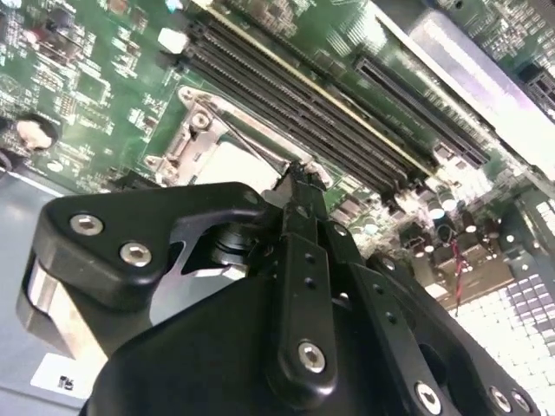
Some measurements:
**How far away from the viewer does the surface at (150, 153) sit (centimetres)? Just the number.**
21.2

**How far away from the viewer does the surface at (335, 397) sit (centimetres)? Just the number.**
6.3

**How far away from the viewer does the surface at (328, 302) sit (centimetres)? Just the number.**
7.8

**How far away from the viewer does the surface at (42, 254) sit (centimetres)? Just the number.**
6.7

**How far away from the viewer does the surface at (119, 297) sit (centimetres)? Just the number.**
6.7

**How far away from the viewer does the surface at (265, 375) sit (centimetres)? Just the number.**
6.2

